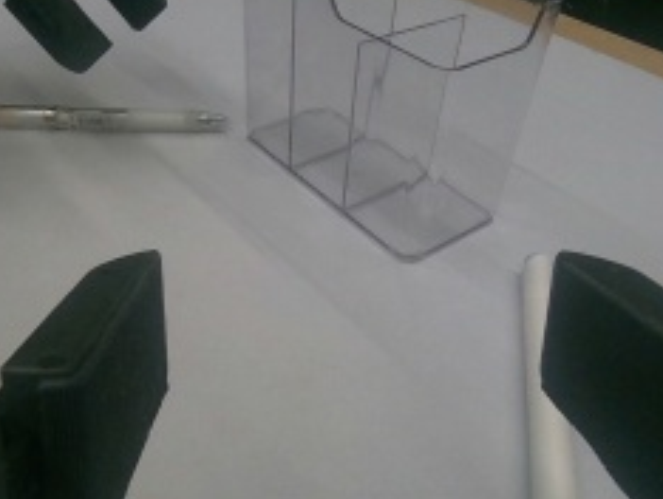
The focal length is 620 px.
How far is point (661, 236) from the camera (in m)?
0.281
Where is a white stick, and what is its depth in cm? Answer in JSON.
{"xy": [551, 466], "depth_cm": 18.3}
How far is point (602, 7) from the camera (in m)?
1.815
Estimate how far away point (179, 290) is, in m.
0.242
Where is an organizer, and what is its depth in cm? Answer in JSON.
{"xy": [398, 94], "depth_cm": 22.1}
